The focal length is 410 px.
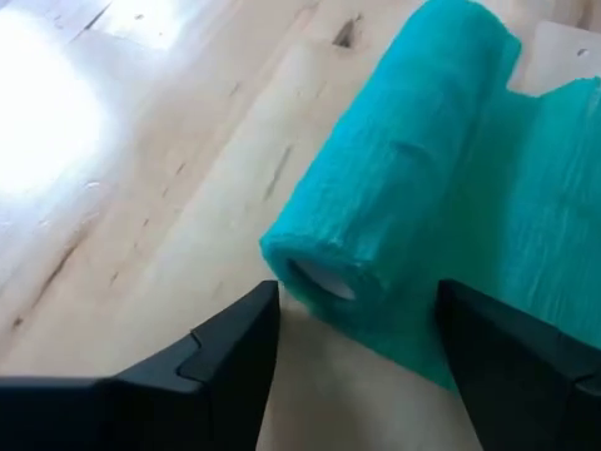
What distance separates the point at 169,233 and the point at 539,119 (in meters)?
0.125

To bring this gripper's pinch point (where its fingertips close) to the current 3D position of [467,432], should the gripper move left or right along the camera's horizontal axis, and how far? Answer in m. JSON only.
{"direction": "right", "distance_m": 0.027}

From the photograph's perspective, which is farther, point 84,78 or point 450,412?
point 84,78

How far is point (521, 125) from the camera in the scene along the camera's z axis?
13.1 cm

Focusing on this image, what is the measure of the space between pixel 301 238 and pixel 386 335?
0.125 feet

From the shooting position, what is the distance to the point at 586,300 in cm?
10.4

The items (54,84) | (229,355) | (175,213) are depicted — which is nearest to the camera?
(229,355)

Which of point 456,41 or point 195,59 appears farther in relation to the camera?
point 195,59

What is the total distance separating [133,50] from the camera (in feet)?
0.549

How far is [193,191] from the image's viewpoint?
0.134 metres

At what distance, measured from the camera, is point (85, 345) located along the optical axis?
11.2 centimetres

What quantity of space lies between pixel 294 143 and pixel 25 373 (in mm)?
103

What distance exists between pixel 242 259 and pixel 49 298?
57 millimetres

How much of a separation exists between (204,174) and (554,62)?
5.51 inches

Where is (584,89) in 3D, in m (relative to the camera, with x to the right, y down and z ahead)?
(0.094, -0.045, 0.130)

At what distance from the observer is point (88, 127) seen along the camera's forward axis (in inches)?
5.88

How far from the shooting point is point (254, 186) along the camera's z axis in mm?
134

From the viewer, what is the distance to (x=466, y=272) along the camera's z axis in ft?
0.360

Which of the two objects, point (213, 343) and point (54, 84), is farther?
point (54, 84)

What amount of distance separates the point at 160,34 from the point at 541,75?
153 millimetres

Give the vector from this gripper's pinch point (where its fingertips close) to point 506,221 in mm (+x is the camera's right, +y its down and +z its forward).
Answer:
(46, -21, 7)

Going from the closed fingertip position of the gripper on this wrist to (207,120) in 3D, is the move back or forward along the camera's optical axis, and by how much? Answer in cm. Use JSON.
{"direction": "forward", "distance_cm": 3.9}

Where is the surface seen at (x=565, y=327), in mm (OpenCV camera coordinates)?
(70, 27, 103)

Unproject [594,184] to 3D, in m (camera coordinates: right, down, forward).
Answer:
(0.088, -0.012, 0.117)

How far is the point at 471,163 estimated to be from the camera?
0.125 meters

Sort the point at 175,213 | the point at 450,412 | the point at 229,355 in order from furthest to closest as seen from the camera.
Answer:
the point at 175,213 > the point at 450,412 > the point at 229,355

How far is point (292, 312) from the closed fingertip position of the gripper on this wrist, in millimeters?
18
